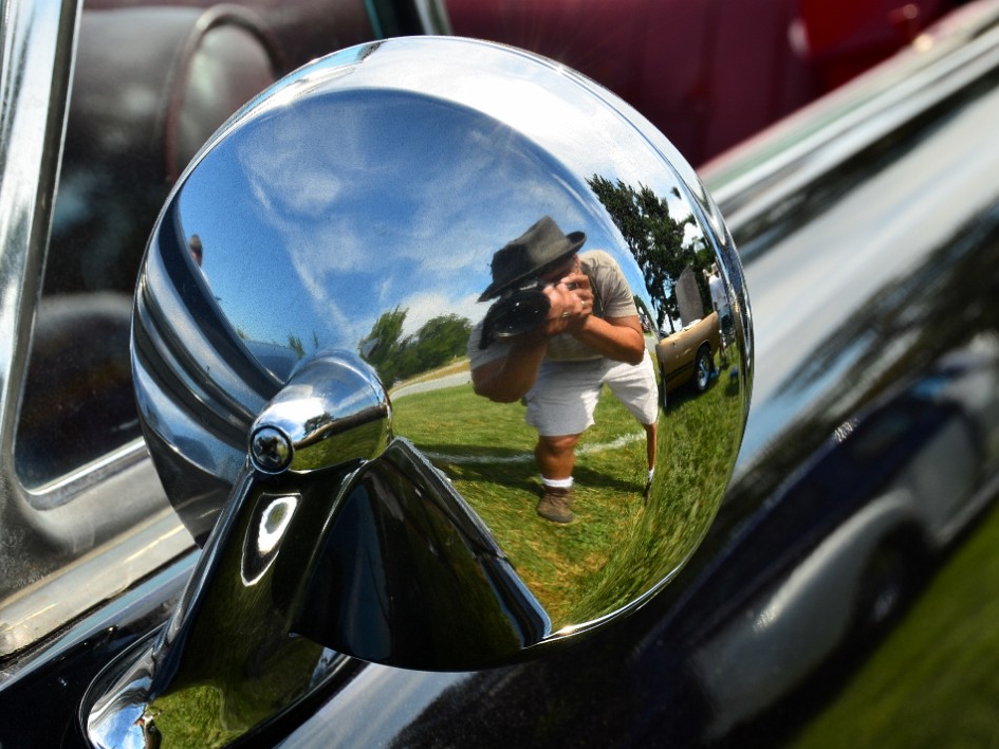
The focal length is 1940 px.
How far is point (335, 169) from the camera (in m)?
0.36
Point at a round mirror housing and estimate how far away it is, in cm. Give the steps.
Location: (446, 347)
Edges: (263, 96), (630, 607)
Span in the image = sqrt((630 - 263)**2 + (607 - 96)**2) = 629 px
Physical span ~ 12.0 cm
Distance from the camera = focal length * physical span / span in the image = 1940 * 12.0 / 629 = 37.0 cm
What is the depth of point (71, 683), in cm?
41.0
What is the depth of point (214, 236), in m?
0.37
